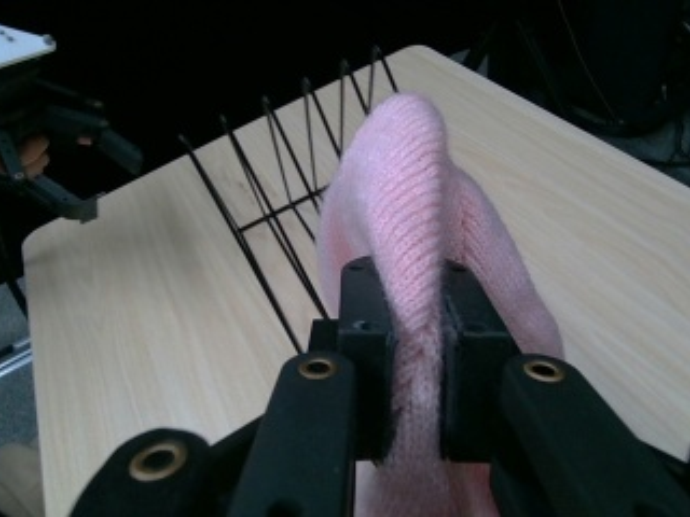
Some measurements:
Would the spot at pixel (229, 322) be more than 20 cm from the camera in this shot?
Yes
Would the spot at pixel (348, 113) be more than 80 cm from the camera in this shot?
No
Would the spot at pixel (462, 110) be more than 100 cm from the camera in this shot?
No
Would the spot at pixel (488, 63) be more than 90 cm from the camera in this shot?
Yes
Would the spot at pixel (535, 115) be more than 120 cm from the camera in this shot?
No
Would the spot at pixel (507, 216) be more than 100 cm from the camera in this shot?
No
